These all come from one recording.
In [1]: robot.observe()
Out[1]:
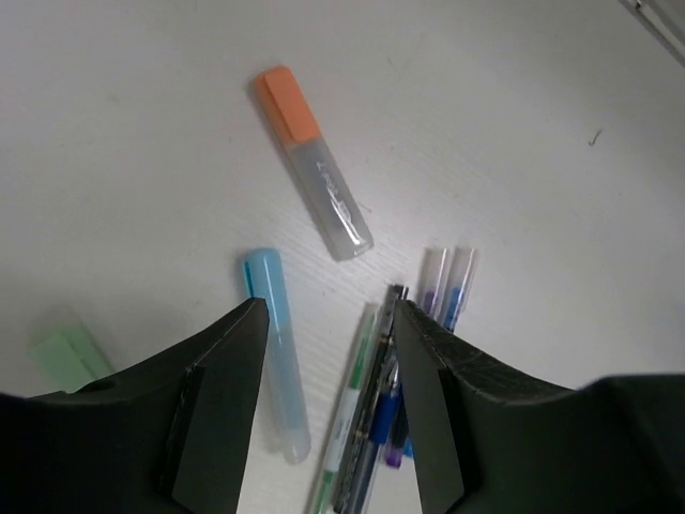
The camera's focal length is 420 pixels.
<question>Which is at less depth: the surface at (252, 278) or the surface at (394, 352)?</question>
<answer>surface at (252, 278)</answer>
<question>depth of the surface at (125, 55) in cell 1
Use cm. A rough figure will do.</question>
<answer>22</answer>
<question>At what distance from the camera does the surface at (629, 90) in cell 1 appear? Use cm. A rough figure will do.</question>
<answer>34</answer>
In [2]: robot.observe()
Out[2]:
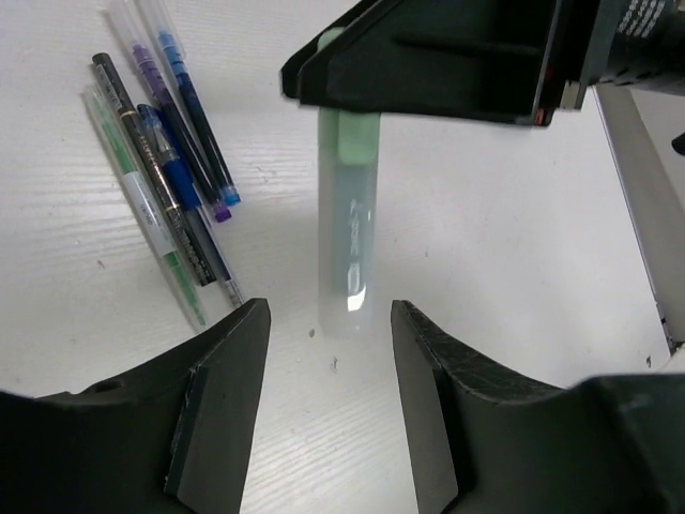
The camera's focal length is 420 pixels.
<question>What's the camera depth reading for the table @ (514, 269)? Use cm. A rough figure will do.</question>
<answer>42</answer>
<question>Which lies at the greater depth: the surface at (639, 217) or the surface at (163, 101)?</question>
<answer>surface at (639, 217)</answer>
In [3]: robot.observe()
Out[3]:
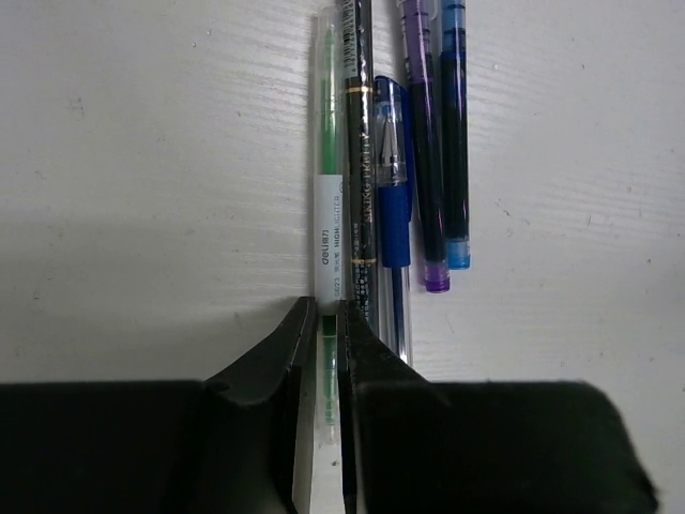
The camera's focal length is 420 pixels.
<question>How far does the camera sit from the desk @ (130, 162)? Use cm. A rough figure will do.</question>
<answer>13</answer>
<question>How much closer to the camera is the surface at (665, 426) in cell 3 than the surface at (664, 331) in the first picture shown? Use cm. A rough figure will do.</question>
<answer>12</answer>
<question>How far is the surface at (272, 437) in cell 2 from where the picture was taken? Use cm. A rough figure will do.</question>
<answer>25</answer>
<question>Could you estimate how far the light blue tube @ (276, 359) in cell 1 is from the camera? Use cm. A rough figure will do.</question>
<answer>23</answer>
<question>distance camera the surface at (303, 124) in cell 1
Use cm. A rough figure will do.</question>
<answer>23</answer>
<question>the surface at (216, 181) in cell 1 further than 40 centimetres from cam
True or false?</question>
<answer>false</answer>
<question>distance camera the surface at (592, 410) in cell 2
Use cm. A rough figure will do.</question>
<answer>3</answer>
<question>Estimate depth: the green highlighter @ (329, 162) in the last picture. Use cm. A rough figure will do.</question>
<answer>14</answer>
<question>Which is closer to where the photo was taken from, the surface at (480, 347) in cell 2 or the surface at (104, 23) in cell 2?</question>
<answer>surface at (104, 23) in cell 2</answer>
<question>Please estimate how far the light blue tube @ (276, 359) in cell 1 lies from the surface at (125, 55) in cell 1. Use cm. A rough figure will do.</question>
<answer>18</answer>
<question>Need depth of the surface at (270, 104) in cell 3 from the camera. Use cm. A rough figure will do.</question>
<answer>14</answer>
